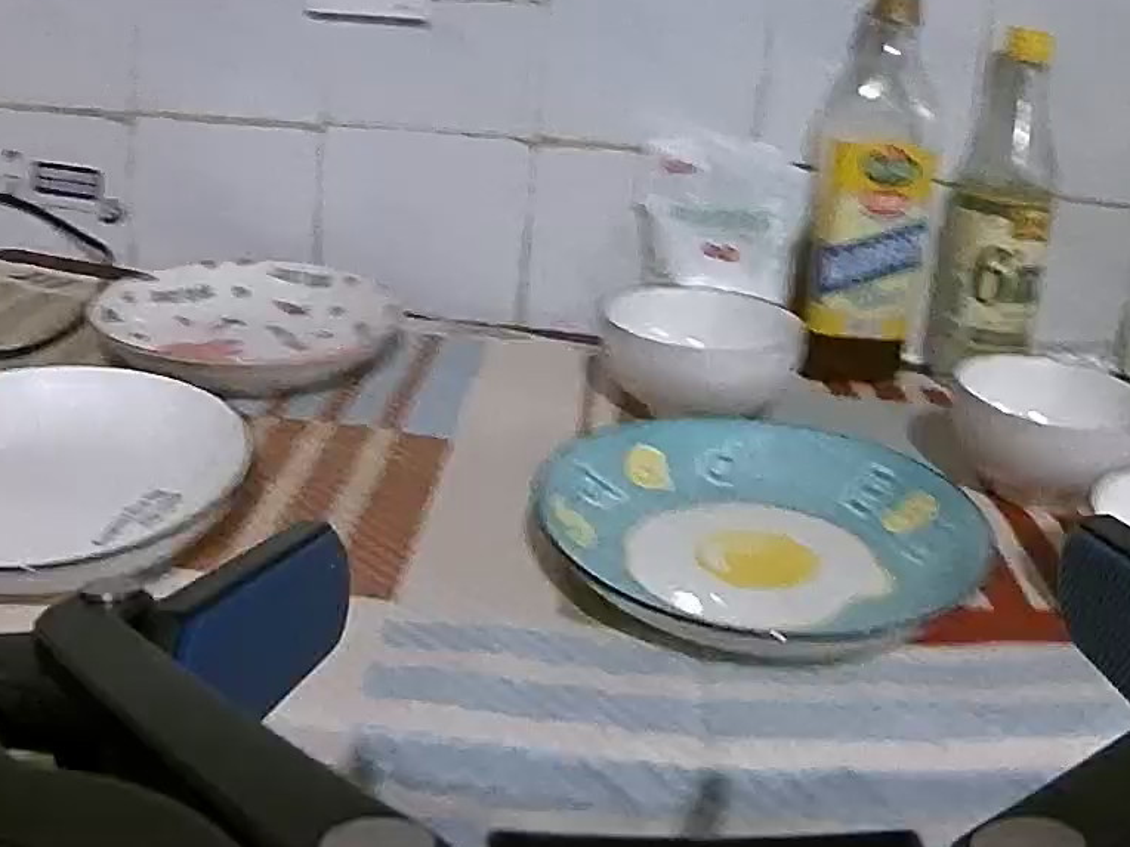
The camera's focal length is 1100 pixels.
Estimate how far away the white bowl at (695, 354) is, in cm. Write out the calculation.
Physical size ≈ 11.1 cm
Edges: (602, 351), (800, 351)
Size in the image = 800 − 602 = 198 px
Depth = focal length × physical size / size in the image = 1100 × 11.1 / 198 = 61.7 cm
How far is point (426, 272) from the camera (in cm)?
77.3
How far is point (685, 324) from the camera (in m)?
0.68
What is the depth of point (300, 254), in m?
0.77
